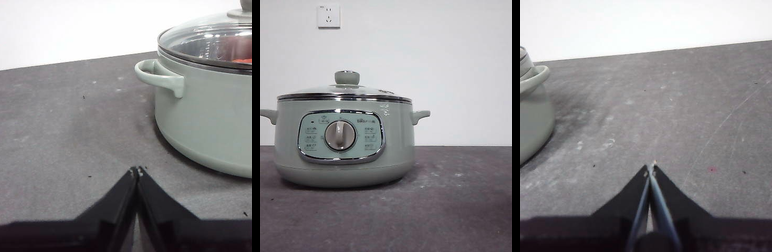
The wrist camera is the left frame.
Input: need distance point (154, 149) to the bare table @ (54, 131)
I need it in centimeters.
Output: 18 centimeters
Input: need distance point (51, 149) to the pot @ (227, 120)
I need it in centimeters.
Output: 26 centimeters
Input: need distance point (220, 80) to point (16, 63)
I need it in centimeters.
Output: 69 centimeters
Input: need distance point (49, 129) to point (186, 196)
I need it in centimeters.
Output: 26 centimeters
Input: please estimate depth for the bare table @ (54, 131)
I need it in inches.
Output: 16 inches
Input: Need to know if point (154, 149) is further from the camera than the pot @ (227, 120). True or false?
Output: true
